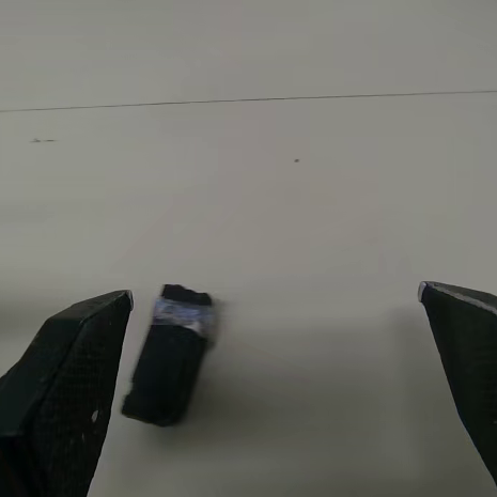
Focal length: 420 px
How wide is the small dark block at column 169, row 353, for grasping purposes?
About 16 mm, judging by the image.

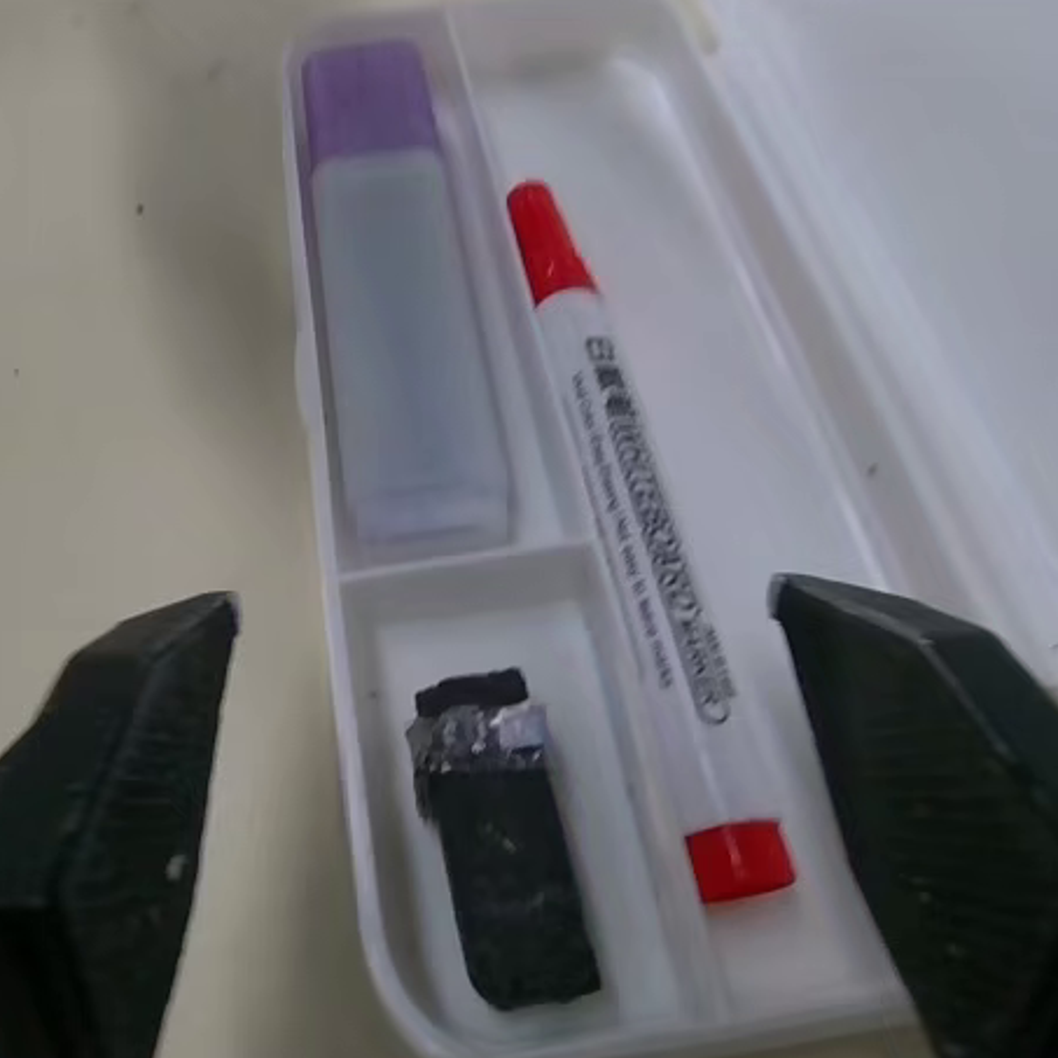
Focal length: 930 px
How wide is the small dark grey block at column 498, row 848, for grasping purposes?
About 17 mm, judging by the image.

